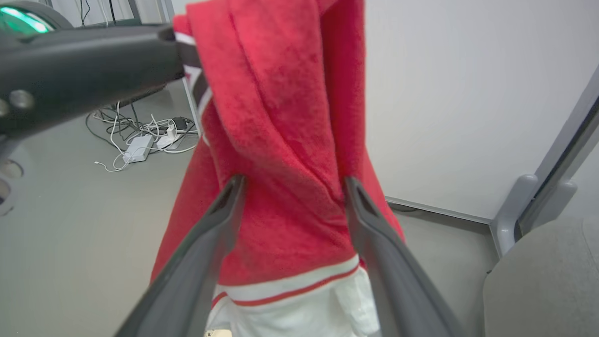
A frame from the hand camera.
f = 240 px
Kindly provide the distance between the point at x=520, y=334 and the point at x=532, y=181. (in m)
0.398
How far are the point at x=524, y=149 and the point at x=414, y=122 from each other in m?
0.243
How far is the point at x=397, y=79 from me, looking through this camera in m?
0.550
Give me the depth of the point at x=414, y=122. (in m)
0.589
